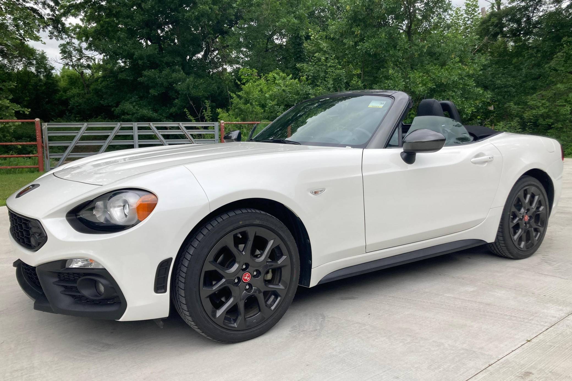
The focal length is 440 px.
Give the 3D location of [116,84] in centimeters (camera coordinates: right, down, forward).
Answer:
(-1020, -640, 2681)

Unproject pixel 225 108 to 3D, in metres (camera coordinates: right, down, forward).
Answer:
(-3.47, -4.70, 25.56)

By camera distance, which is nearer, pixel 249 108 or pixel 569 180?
pixel 569 180

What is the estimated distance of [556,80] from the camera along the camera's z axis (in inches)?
762

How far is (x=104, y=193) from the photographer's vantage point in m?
2.13

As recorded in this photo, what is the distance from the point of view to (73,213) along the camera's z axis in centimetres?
215

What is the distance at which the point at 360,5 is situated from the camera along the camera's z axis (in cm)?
1489

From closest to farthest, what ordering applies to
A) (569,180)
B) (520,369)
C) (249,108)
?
(520,369) < (569,180) < (249,108)

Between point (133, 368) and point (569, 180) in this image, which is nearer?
point (133, 368)

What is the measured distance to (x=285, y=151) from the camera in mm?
2656

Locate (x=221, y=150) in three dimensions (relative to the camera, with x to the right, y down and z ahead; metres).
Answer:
(-0.42, -0.26, 2.90)

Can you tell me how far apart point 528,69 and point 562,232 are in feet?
62.5

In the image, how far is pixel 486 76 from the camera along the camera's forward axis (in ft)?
70.2

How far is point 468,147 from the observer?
133 inches

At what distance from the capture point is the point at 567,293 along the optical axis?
3027mm

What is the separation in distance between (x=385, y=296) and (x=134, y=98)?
25.3 meters

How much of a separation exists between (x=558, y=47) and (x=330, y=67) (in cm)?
1188

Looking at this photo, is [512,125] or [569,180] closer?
[569,180]

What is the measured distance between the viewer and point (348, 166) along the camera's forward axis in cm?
268

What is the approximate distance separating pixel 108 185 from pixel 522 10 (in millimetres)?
25219

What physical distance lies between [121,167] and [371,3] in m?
14.3

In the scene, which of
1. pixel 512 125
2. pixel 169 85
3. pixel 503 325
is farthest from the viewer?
pixel 169 85

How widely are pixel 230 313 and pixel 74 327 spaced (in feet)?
3.25
